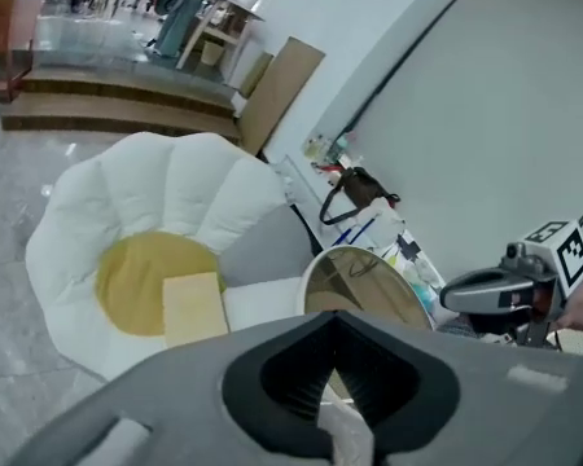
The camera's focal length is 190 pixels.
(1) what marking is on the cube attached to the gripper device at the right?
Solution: Black-and-white square fiducial-style markers
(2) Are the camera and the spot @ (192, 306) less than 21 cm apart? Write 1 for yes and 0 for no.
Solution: 0
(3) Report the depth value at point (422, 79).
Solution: 78.2 cm
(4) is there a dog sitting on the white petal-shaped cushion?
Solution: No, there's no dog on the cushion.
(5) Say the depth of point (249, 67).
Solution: 165.0 cm
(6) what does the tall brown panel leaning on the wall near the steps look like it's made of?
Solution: Cardboard or wood
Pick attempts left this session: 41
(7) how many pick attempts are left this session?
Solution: There are 41 pick attempts left.
